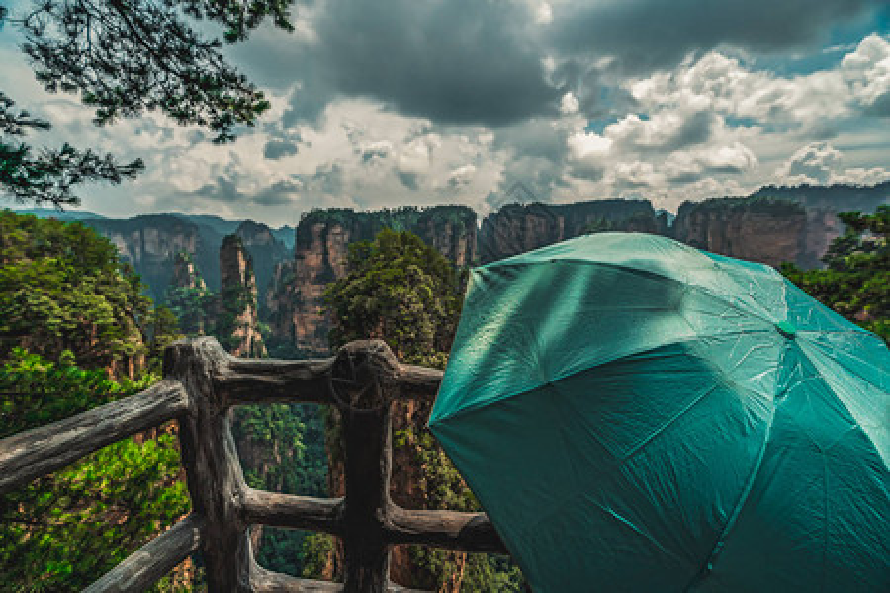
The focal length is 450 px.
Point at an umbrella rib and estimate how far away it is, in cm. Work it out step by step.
Position in the image: (586, 368)
Edge pixels: (440, 420), (764, 329)
Apparent size = sqrt((764 - 440)^2 + (420 - 329)^2) = 337 px
Physical size ≈ 48.0 cm
Depth = focal length * physical size / apparent size = 450 * 48.0 / 337 = 64.1 cm
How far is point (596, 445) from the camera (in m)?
0.61
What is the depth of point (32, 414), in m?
0.93
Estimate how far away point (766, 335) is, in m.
0.63
